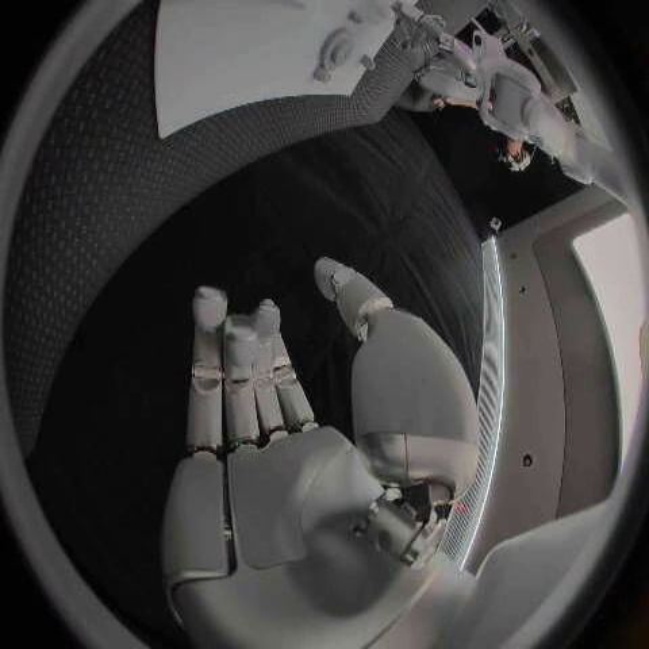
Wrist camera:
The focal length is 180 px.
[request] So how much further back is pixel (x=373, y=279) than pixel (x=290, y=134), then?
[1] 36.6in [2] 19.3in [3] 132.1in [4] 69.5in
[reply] [2] 19.3in
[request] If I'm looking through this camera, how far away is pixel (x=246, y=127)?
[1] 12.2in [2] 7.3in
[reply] [2] 7.3in
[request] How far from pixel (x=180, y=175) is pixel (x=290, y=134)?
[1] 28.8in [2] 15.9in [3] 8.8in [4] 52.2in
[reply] [3] 8.8in
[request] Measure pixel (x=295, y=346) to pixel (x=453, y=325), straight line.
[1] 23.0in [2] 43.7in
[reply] [2] 43.7in
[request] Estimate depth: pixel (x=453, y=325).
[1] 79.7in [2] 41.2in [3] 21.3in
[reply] [2] 41.2in
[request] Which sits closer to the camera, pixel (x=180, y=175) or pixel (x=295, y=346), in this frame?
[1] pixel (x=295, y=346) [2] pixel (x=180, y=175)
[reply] [2] pixel (x=180, y=175)
